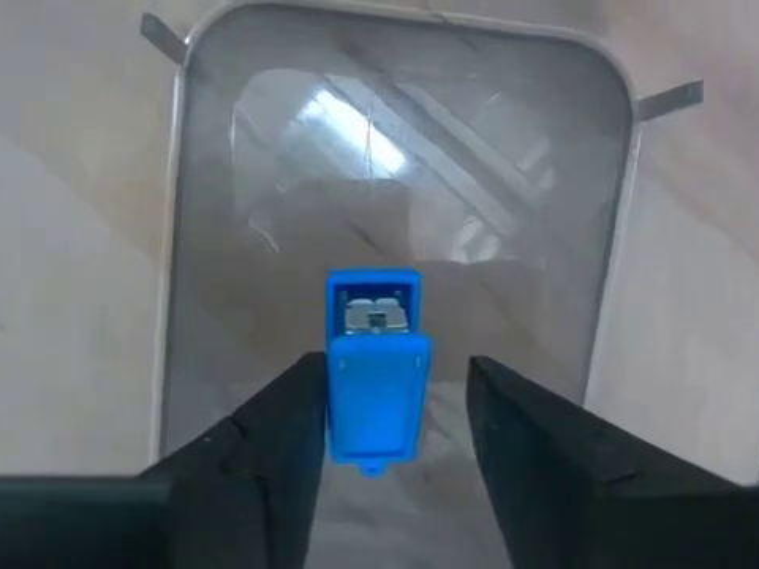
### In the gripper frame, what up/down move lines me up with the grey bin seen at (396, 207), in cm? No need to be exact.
up by 3 centimeters

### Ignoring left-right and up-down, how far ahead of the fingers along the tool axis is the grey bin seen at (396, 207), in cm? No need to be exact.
4 centimeters

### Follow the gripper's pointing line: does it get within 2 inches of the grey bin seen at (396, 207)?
yes

